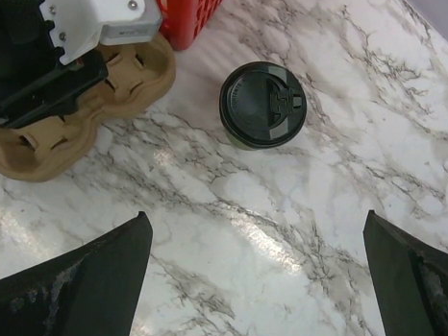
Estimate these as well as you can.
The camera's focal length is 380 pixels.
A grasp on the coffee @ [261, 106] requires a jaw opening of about 87 millimeters.
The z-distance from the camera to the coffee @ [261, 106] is 376 millimeters.
